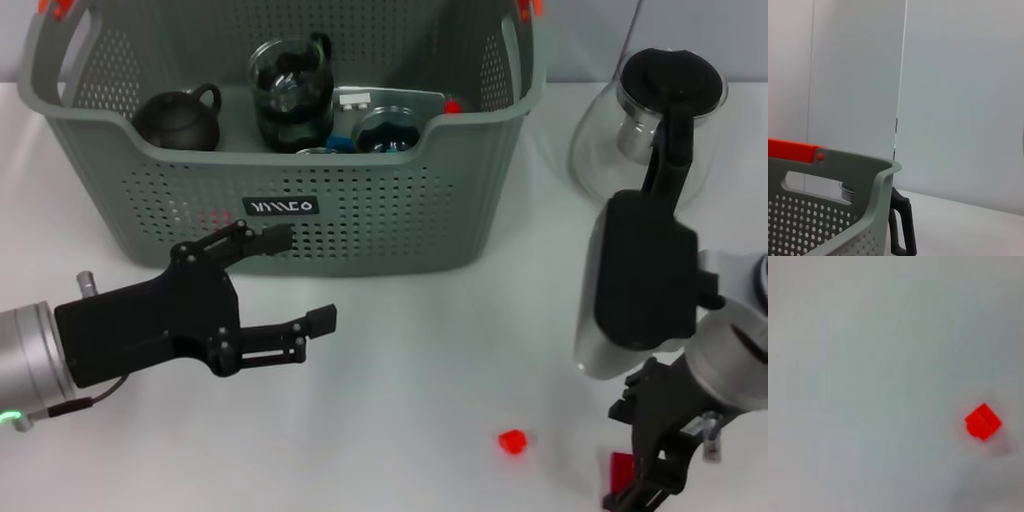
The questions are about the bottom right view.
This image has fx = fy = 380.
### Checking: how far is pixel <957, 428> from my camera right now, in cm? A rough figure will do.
Somewhere near 21 cm.

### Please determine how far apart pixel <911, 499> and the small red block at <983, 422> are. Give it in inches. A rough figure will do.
About 2 in.

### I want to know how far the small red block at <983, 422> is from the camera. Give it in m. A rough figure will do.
I'd estimate 0.20 m.

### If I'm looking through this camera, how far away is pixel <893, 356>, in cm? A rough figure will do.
That's 23 cm.

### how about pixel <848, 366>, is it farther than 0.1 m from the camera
yes

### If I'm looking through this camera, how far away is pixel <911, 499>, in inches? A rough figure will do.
Looks like 8 in.

